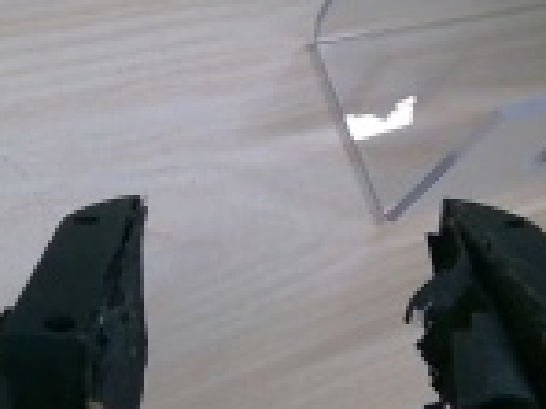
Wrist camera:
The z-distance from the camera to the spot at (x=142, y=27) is 24.4 centimeters.
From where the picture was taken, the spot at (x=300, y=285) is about 22.3 centimeters away.
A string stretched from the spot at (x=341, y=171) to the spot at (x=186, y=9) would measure 7.0 centimeters.
